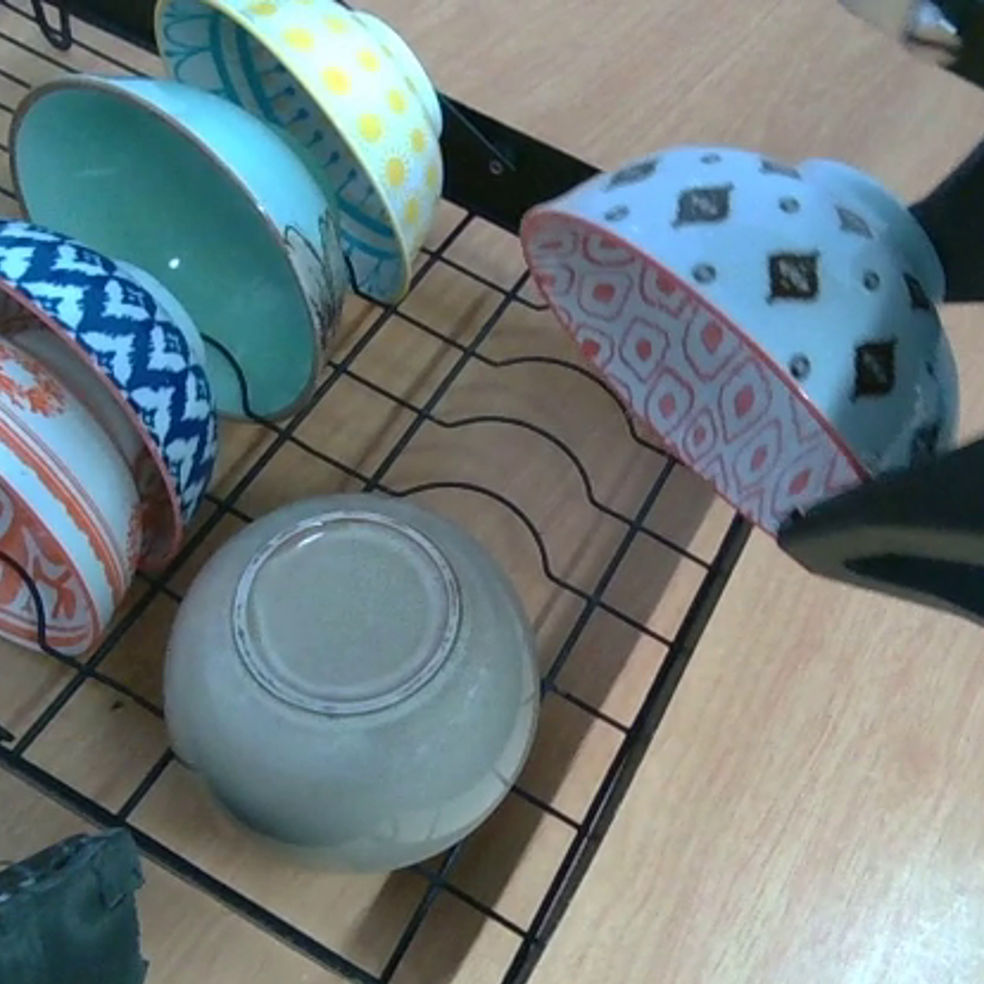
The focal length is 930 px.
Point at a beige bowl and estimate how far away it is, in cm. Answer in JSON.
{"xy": [348, 678], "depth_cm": 23.5}
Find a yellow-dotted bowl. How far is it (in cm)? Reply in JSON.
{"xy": [331, 96], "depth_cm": 28.6}
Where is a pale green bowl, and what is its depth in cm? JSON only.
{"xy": [177, 203], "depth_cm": 31.4}
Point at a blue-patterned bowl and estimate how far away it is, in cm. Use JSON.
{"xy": [70, 322], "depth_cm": 23.2}
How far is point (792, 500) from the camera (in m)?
0.18
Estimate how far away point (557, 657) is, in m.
0.34
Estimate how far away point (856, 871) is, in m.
0.32
